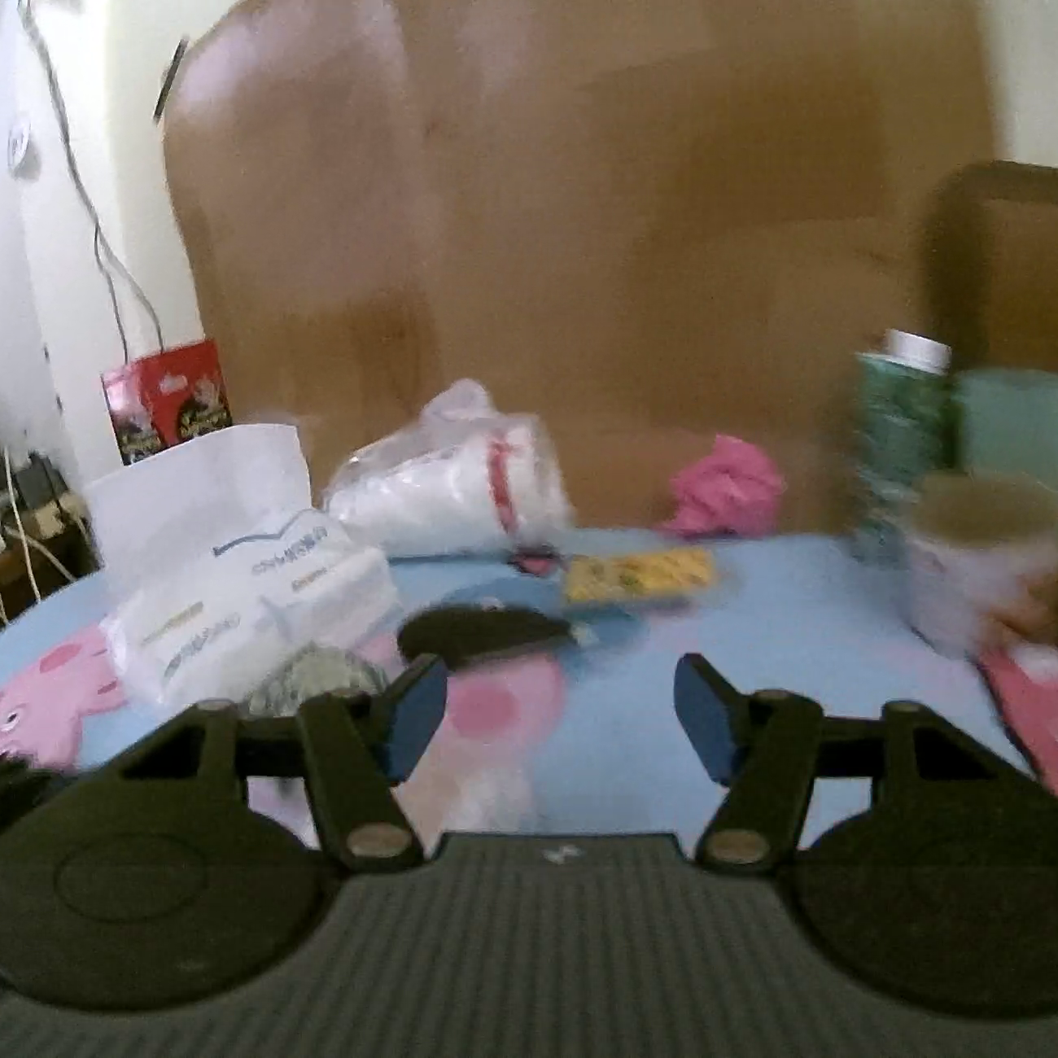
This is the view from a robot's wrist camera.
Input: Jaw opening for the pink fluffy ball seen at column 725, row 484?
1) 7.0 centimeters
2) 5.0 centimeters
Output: 1
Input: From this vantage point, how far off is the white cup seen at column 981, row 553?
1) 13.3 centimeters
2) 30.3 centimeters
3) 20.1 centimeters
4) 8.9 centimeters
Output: 3
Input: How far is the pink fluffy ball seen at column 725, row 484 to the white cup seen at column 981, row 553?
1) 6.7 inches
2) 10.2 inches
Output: 1
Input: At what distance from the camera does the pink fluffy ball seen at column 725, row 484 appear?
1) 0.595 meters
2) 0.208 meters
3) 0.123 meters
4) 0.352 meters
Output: 4
